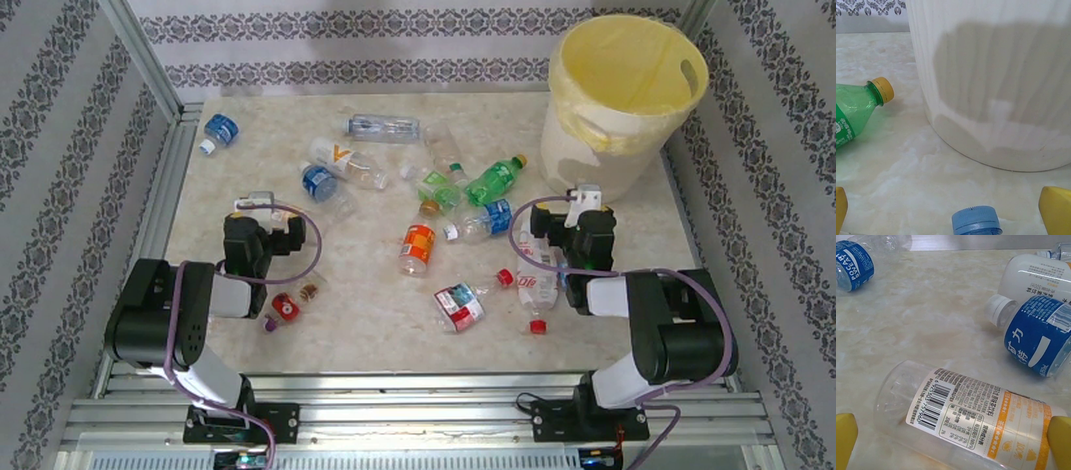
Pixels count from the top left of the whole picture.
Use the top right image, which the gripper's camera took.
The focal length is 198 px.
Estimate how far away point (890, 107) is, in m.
0.258
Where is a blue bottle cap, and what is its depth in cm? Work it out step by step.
Pixel: (975, 223)
Edge pixels: (952, 222), (998, 219)
Apparent span = √((998 − 952)² + (222 − 219)²) = 46 px
True span ≈ 3.0 cm
Distance from the camera = focal length × true span ÷ apparent span = 198 × 3.0 ÷ 46 = 12.9 cm
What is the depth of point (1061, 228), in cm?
8.0
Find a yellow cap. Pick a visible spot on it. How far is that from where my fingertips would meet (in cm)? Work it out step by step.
Where the fingertips would meet: pixel (944, 196), depth ≈ 9.3 cm
Yellow cap: pixel (884, 89), depth ≈ 21.9 cm
Ahead = object depth − fingertip depth = 21.9 − 9.3 = 12.6 cm
Right of the fingertips ≈ -6.5 cm
Down from the fingertips ≈ -7.1 cm
Straight-line distance = √(ahead² + right² + down²) = √(12.6² + (-6.5)² + (-7.1)²) = 15.9 cm
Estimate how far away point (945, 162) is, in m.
0.202
